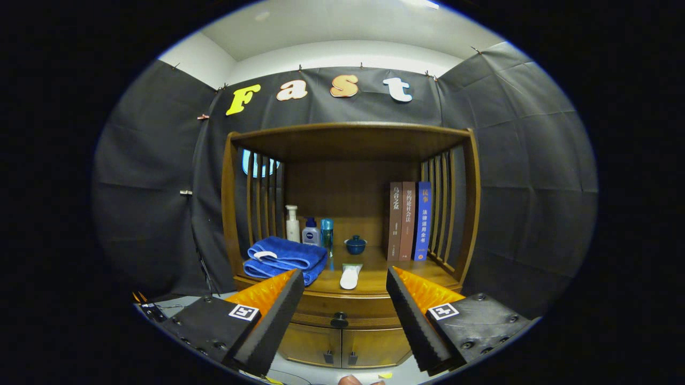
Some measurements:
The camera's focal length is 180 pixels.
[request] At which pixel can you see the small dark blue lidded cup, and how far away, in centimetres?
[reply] x=355, y=244, 52.5 cm
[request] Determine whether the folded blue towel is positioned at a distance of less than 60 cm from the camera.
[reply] Yes
